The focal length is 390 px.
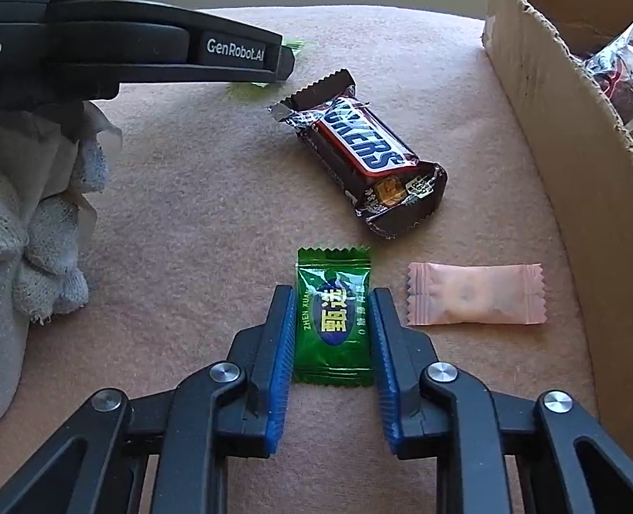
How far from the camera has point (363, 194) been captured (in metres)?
0.137

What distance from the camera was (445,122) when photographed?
16.9 centimetres

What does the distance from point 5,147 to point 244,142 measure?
11.4 centimetres

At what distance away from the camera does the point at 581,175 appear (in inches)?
4.17

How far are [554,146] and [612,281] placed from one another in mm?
61

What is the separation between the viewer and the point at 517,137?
6.35 inches

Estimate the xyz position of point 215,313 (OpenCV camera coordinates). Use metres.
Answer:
(-0.035, 0.020, 0.132)

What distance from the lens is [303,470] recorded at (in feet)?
0.337

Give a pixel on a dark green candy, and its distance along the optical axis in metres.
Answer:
(332, 269), 0.130 metres

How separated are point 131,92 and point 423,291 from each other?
199 millimetres

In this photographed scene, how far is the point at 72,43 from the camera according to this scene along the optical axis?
0.202 feet

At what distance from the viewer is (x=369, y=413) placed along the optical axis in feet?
0.363

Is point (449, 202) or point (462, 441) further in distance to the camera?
point (449, 202)

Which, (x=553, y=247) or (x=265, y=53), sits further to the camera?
(x=553, y=247)

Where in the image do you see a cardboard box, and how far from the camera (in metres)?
(564, 131), 0.113 metres

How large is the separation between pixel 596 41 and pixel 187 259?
0.919 ft

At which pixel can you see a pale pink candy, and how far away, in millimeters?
(476, 295), 123 millimeters

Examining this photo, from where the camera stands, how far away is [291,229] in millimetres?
146

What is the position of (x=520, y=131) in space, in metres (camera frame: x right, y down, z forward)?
(0.100, -0.059, 0.163)

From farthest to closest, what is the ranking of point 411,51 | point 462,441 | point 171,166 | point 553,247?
1. point 411,51
2. point 171,166
3. point 553,247
4. point 462,441
